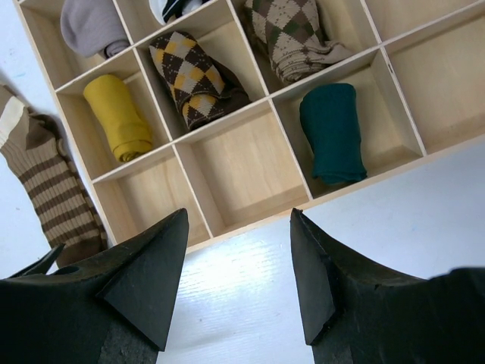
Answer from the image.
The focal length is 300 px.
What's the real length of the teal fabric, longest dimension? 92 mm
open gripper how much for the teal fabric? 50 mm
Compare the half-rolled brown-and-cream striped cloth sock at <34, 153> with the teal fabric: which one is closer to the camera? the teal fabric
